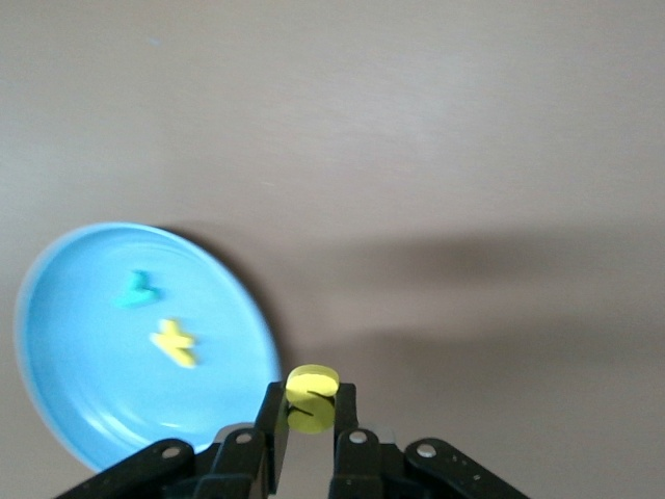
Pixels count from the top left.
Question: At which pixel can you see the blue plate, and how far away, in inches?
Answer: (72, 405), 12.0 in

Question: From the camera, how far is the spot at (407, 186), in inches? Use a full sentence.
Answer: The camera is separated from the spot at (407, 186) by 9.3 in.

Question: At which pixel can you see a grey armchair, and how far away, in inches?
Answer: I can't see the grey armchair here.

